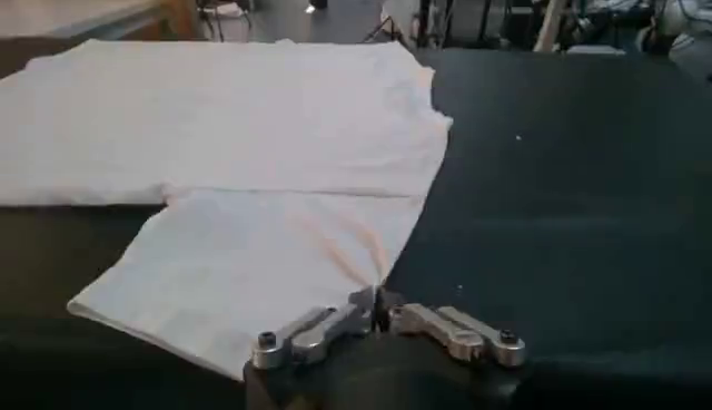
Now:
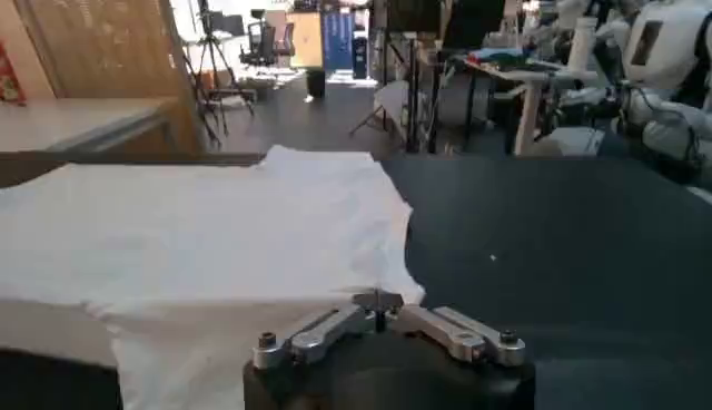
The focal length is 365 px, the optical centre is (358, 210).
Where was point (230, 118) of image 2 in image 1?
[227, 27]
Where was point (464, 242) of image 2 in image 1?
[491, 126]
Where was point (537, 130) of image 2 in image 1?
[556, 45]
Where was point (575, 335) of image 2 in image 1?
[598, 202]
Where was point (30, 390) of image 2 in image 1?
[94, 232]
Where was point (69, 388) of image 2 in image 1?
[128, 232]
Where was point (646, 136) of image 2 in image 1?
[672, 50]
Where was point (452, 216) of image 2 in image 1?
[478, 104]
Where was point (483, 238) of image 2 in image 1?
[510, 124]
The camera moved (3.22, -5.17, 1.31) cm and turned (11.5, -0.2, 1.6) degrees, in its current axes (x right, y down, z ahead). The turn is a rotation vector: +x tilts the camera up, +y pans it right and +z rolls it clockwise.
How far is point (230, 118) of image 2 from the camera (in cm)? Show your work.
Match in image 1: (227, 27)
Lens distortion: small
With the camera's turn undone = (227, 27) rotated by (-11.5, 0.2, -1.6) degrees = (234, 115)
Disparity in x = 234 − 230 = 4 px, too small to triangulate
Depth by eye ≈ 429.3 cm
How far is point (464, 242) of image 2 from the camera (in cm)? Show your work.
Match in image 1: (491, 126)
Lens distortion: small
With the camera's turn undone = (491, 126) rotated by (-11.5, 0.2, -1.6) degrees = (488, 197)
Disparity in y = 197 − 242 = -45 px
Pixels from centre = 197 − 210 = -13 px
Depth = (focal length × move down − pixels from centre × move ahead) ÷ disparity = (365 × (-5.17) − (-13) × 1.31) ÷ (-45) = (-1887.05 − (-17.03)) ÷ (-45) = -1870.02 ÷ (-45) = 41.6 cm
